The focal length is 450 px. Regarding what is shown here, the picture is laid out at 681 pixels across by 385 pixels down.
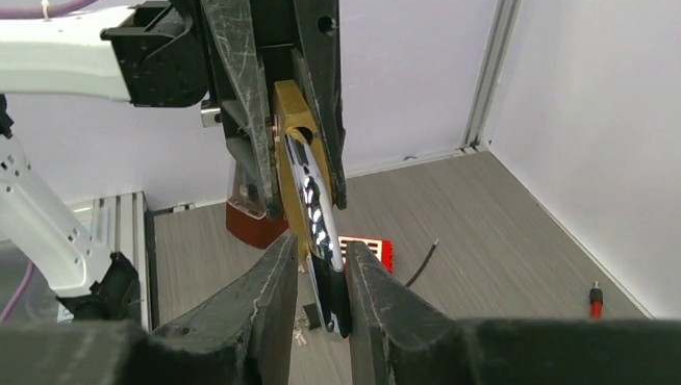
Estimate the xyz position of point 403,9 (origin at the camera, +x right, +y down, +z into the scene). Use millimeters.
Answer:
(111, -324, 803)

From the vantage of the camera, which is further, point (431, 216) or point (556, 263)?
point (431, 216)

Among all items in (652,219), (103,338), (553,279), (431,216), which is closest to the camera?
(103,338)

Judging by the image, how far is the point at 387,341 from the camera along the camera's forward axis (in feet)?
0.215

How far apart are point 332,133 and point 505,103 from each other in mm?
825

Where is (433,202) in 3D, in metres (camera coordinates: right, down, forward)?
(0.177, 0.019, 0.871)

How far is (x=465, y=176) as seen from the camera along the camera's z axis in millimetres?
932

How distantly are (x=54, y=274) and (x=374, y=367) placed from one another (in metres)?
0.532

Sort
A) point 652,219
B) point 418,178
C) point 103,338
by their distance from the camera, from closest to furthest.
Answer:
point 103,338
point 652,219
point 418,178

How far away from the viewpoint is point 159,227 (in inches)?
31.43

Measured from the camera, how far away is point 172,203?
0.906 m

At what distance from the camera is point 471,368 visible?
1.54 inches

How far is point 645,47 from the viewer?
64.0 centimetres

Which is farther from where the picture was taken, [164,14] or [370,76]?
[370,76]

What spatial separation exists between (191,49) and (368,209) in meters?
0.589

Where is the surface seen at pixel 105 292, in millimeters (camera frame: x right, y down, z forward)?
(-282, 120, 526)

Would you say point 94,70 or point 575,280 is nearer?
point 94,70

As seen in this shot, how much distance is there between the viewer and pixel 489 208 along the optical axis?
33.95 inches

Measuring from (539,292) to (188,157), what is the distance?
0.659 metres

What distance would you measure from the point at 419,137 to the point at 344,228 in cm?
32.4

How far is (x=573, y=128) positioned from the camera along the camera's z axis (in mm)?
786

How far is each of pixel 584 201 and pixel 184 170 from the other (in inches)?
28.89

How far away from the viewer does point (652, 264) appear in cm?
69.2
